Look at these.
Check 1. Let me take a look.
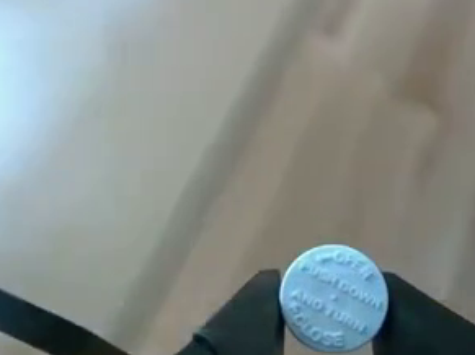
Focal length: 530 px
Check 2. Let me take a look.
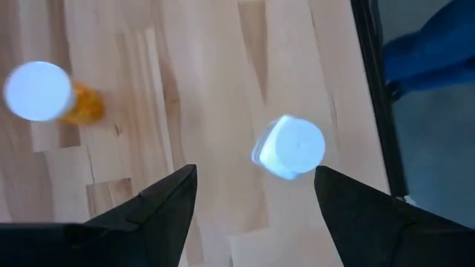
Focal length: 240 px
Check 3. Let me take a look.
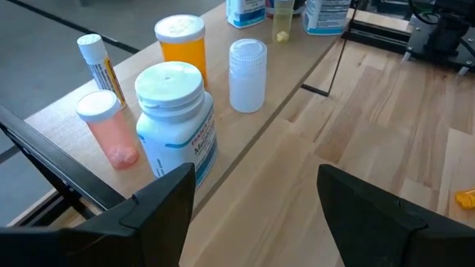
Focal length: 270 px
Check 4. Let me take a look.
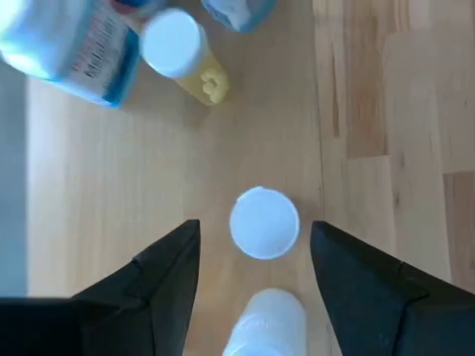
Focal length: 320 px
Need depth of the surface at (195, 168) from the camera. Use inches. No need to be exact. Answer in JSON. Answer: {"estimate_in": 7}
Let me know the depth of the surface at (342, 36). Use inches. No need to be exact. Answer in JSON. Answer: {"estimate_in": 13}
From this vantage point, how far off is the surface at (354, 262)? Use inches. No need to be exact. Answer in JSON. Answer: {"estimate_in": 3}
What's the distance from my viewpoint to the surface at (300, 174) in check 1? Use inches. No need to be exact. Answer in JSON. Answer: {"estimate_in": 15}
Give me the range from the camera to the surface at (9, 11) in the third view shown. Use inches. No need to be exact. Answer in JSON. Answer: {"estimate_in": 109}
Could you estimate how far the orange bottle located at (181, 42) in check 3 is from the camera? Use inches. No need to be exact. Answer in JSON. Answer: {"estimate_in": 9}
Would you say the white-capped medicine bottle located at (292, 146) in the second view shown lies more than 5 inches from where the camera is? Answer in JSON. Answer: {"estimate": true}
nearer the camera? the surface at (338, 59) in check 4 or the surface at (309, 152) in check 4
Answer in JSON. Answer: {"estimate": "surface at (309, 152) in check 4"}
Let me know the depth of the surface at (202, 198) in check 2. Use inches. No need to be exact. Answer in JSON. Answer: {"estimate_in": 10}
